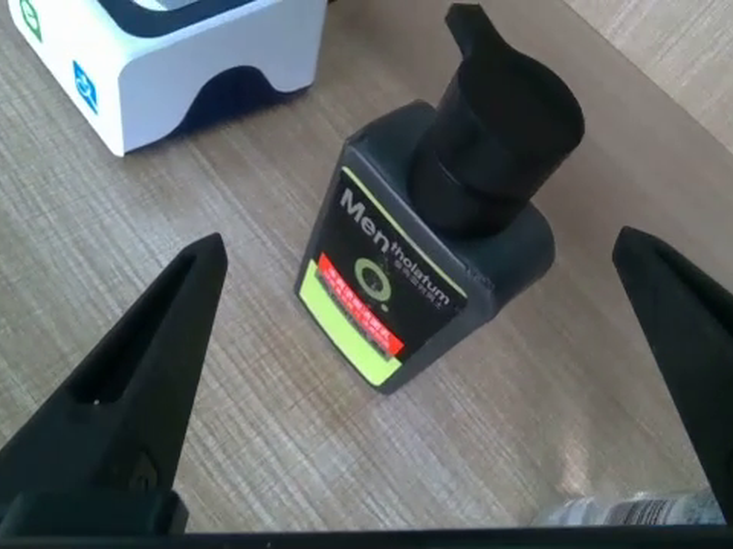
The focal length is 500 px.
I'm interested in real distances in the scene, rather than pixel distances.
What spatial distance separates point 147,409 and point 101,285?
138mm

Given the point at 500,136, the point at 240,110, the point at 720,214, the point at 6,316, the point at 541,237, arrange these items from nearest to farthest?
1. the point at 500,136
2. the point at 541,237
3. the point at 6,316
4. the point at 240,110
5. the point at 720,214

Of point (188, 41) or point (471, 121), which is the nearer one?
point (471, 121)

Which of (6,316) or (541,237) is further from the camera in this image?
(6,316)

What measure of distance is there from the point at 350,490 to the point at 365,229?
0.347 feet

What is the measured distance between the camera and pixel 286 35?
0.733ft

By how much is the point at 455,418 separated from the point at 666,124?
0.291m

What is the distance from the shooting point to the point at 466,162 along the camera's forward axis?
0.367ft

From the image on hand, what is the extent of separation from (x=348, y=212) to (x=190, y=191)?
0.363 feet

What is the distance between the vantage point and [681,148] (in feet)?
1.161

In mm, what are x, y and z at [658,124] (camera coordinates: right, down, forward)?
(214, -110, 359)

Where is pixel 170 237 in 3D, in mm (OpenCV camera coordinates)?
(-84, -16, 215)

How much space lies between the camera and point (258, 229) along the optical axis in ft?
0.753

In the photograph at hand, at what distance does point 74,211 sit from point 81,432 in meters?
0.167

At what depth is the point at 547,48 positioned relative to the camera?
36.3 cm

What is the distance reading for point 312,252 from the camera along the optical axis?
0.182 metres

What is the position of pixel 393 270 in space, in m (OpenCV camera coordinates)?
(0.008, -0.001, 0.148)

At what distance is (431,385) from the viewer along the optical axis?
0.721ft

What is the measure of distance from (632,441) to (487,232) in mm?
171

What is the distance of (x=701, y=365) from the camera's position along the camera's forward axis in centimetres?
8.5

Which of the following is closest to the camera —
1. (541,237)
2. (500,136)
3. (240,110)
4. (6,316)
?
(500,136)

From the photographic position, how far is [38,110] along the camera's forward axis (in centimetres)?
22.5

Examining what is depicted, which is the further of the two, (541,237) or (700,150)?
(700,150)
